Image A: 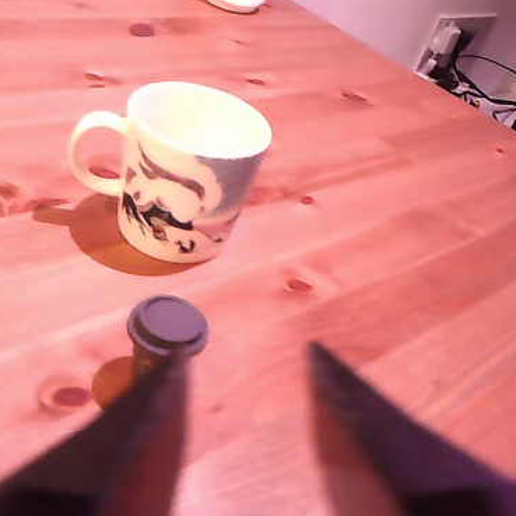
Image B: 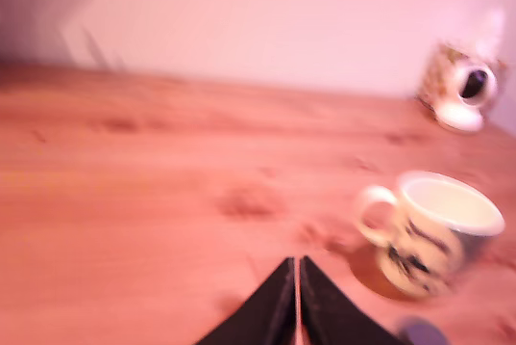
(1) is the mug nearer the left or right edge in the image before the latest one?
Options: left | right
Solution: left
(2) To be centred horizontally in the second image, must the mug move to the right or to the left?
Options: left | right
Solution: left
